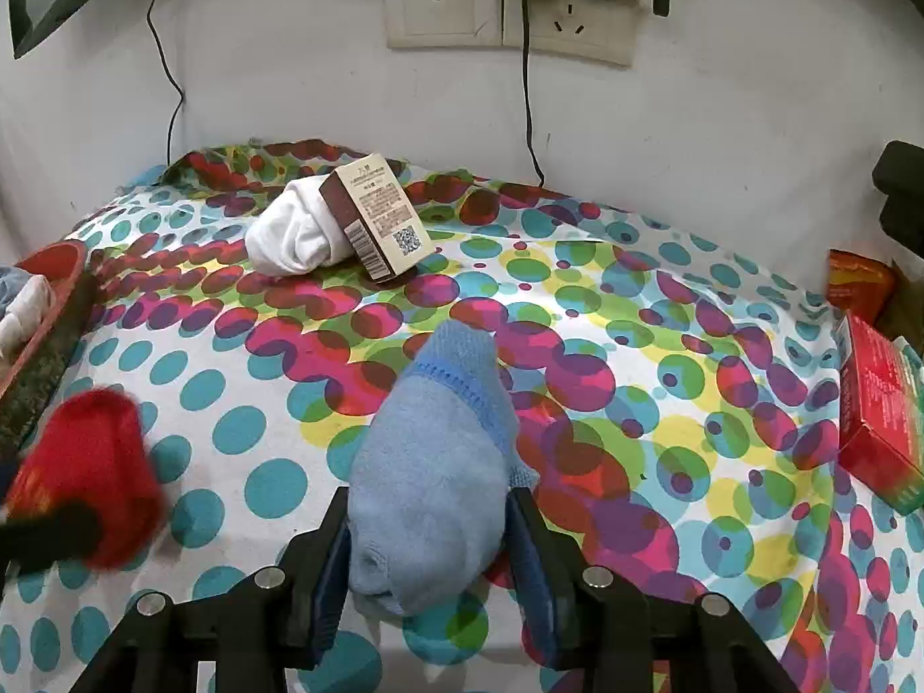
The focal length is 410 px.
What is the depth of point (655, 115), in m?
0.19
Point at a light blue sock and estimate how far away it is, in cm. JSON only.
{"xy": [435, 467], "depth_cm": 7.9}
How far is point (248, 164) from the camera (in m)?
0.32
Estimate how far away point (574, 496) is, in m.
0.13
